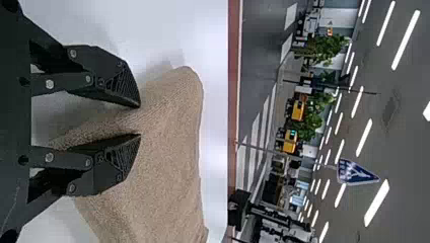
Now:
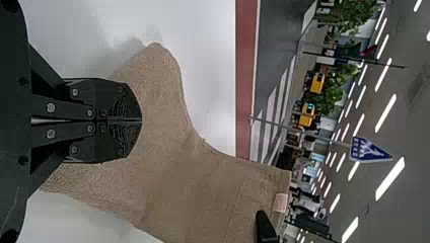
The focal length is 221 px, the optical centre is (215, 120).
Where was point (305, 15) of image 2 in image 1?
[283, 47]
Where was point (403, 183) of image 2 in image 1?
[390, 207]
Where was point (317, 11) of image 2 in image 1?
[293, 44]
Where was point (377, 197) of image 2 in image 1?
[366, 224]
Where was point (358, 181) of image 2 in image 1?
[345, 207]
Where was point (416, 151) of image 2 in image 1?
[398, 173]
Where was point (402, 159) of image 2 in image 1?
[385, 182]
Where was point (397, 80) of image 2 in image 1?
[370, 106]
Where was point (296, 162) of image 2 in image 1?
[282, 190]
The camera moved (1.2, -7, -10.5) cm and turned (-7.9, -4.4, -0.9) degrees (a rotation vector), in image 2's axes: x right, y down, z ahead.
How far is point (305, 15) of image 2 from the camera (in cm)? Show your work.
Same point in image 1: (283, 47)
Lens distortion: small
Without the rotation = (283, 47) rotated by (7.9, 4.4, 0.9) degrees = (308, 10)
Parallax in y = 10 - 15 = -5 px, too small to triangulate
Depth: about 595.5 cm
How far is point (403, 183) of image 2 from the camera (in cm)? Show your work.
Same point in image 1: (390, 207)
Lens distortion: small
Without the rotation = (390, 207) rotated by (7.9, 4.4, 0.9) degrees = (409, 181)
Parallax in x = 409 - 403 = 6 px, too small to triangulate
Depth: about 397.5 cm
